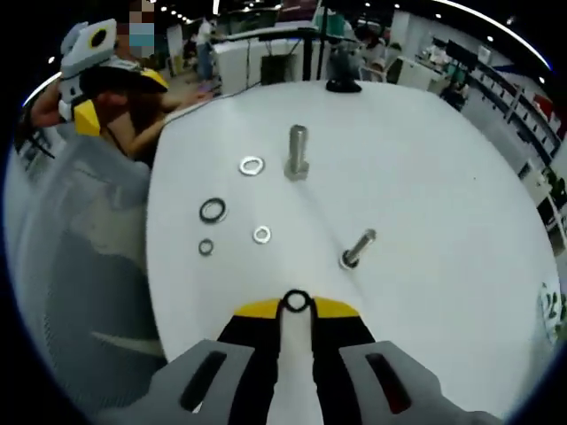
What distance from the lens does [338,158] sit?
0.257 meters

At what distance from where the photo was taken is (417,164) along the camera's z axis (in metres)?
0.262

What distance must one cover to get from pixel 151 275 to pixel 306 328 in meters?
0.175

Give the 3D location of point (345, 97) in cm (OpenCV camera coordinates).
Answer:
(14.0, -30.0, 39.4)

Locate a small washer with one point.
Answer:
[287, 303]

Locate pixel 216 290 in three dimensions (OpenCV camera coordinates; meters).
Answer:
(-0.070, 0.071, 0.160)

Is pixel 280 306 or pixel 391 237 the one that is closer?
pixel 280 306

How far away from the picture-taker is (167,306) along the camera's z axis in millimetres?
146

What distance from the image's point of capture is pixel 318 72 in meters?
1.427

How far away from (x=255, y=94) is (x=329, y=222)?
39.2 cm

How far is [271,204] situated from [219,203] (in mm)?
63

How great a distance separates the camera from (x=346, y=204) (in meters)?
0.214

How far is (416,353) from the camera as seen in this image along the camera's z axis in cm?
11.8

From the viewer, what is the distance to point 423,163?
0.265 metres

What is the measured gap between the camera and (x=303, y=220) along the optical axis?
0.203m

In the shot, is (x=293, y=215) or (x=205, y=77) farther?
(x=205, y=77)

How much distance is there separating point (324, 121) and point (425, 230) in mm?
254
